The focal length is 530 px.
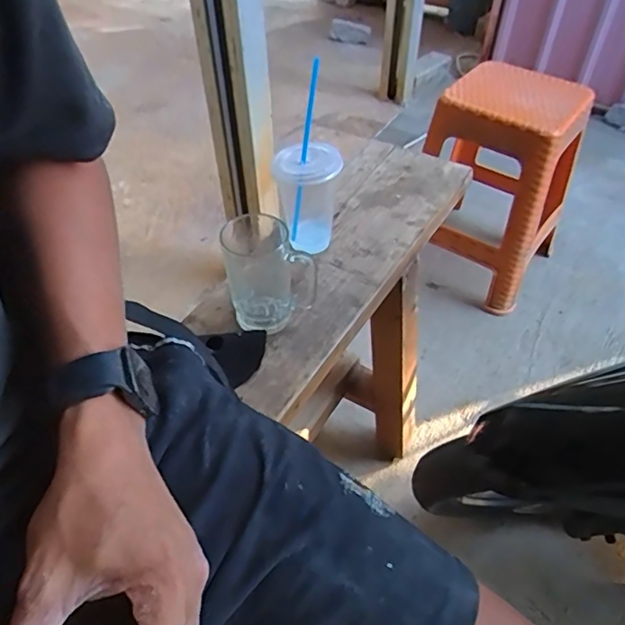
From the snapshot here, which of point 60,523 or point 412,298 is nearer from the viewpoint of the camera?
point 60,523

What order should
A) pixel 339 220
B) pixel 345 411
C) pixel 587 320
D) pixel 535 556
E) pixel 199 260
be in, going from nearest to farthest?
pixel 339 220, pixel 535 556, pixel 345 411, pixel 587 320, pixel 199 260

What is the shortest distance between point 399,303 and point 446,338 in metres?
0.518

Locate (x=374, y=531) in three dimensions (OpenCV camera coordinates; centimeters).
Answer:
(4.4, 15.7, 37.6)

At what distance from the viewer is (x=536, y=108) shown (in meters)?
1.097

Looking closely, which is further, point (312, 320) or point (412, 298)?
point (412, 298)

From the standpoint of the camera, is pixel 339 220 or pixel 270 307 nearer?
pixel 270 307

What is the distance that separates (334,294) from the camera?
2.285 feet

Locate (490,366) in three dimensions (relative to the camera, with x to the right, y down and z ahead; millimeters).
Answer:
(410, 126, 1218)

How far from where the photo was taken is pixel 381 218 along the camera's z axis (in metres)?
0.801

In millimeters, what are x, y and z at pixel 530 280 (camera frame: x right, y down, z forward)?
(601, -87, 1460)

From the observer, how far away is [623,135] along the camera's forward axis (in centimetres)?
205.2

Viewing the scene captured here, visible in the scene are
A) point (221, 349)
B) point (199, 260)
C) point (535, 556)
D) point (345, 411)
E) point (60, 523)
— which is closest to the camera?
point (60, 523)

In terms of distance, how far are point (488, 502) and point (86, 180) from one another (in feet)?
2.712

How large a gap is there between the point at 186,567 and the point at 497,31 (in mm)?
2738

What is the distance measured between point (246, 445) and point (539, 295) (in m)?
1.199

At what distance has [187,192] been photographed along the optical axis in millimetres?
1706

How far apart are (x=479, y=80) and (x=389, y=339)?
70.8 centimetres

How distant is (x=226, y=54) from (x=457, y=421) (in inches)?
33.35

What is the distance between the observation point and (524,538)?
3.051ft

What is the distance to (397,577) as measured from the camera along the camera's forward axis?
359mm

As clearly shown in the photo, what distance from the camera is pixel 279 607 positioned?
0.349 meters

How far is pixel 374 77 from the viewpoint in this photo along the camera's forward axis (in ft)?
7.621
